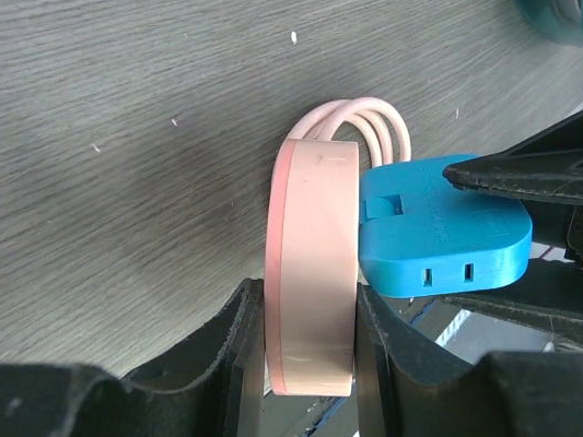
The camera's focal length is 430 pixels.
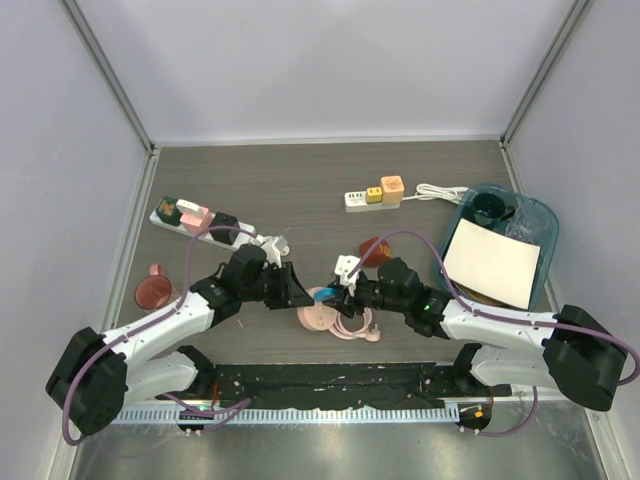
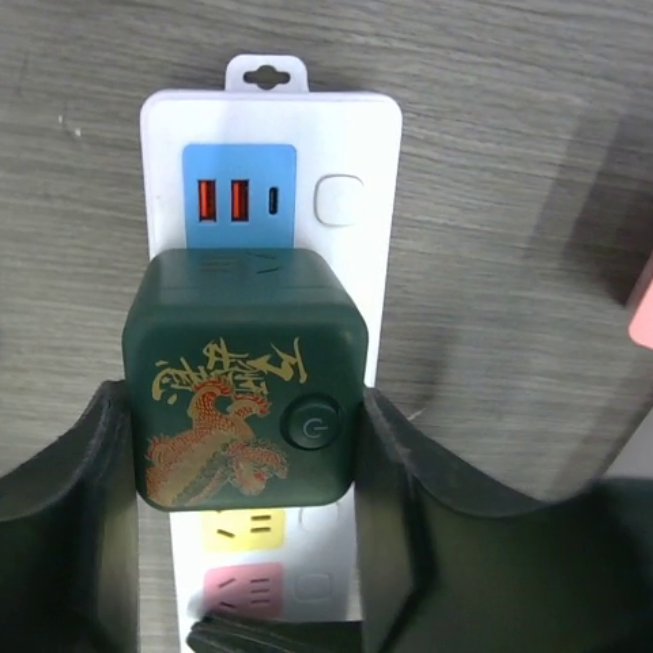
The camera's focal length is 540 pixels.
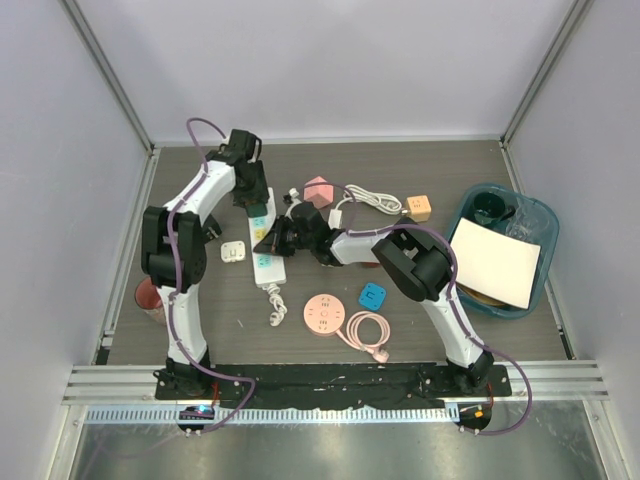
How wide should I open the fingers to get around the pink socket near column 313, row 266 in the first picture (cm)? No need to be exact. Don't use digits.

three centimetres

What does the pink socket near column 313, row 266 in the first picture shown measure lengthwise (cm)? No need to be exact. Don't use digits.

eight centimetres

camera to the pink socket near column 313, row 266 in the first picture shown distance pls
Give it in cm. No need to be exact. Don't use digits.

thirteen centimetres

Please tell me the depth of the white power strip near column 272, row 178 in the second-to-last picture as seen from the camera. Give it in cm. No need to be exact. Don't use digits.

sixteen centimetres

